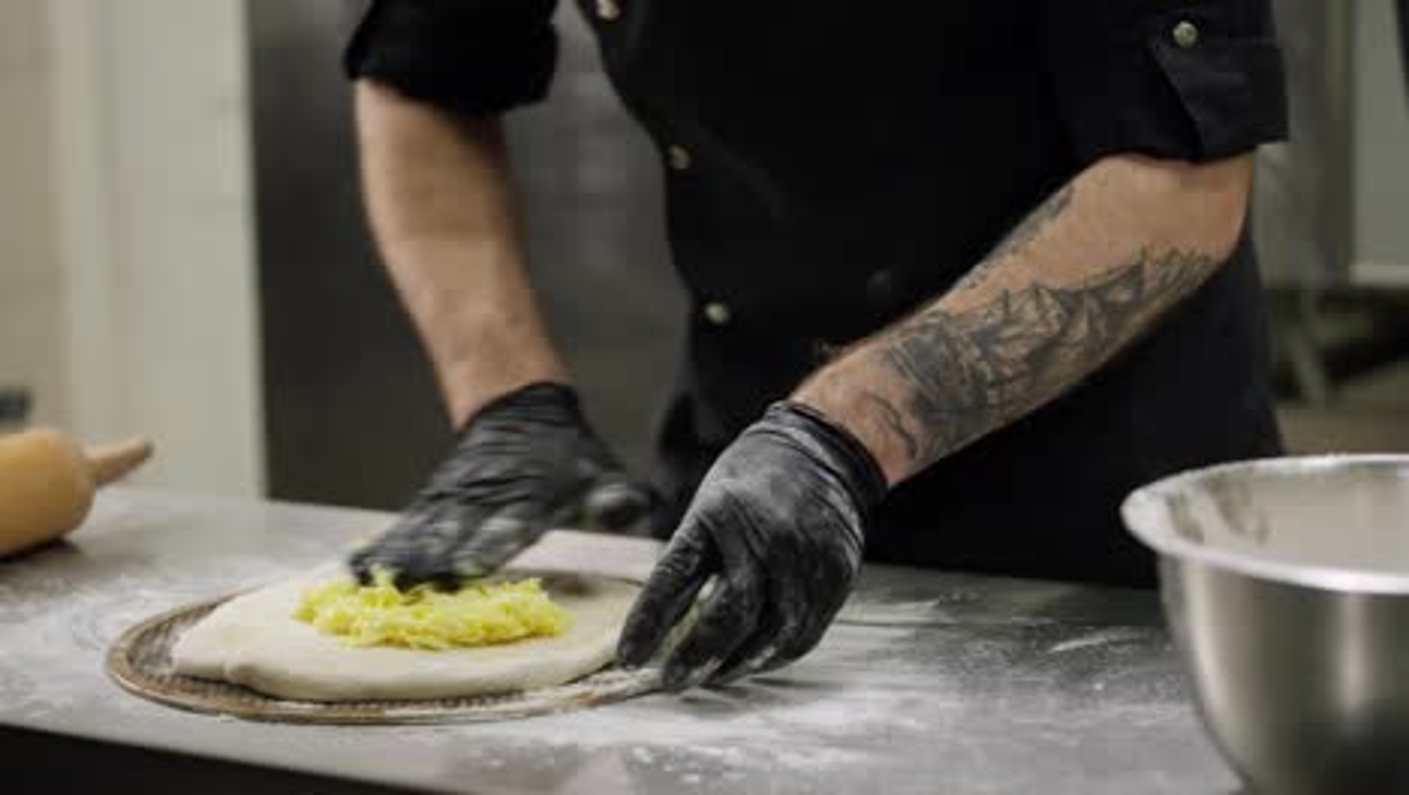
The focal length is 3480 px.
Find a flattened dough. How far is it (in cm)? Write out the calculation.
Position in the image: (395, 670)
Endpoints: (173, 651), (618, 633)
Size in pixels = sqrt((618 - 173)**2 + (651 - 633)**2) = 445 px
Real size ~ 24.9 cm
Depth = focal length * real size / size in pixels = 3480 * 24.9 / 445 = 194.7 cm
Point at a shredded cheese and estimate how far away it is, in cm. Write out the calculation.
Position in the image: (432, 612)
Endpoints: (296, 612), (570, 615)
Size in pixels = sqrt((570 - 296)**2 + (615 - 612)**2) = 274 px
Real size ~ 15.7 cm
Depth = focal length * real size / size in pixels = 3480 * 15.7 / 274 = 199.4 cm
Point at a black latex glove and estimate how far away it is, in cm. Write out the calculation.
Position in the image: (507, 492)
Endpoints: (356, 573), (600, 441)
Size in pixels = sqrt((600 - 356)**2 + (573 - 441)**2) = 277 px
Real size ~ 16.9 cm
Depth = focal length * real size / size in pixels = 3480 * 16.9 / 277 = 212.3 cm
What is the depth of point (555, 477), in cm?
213.0
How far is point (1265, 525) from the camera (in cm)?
177.8
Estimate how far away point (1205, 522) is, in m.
1.751
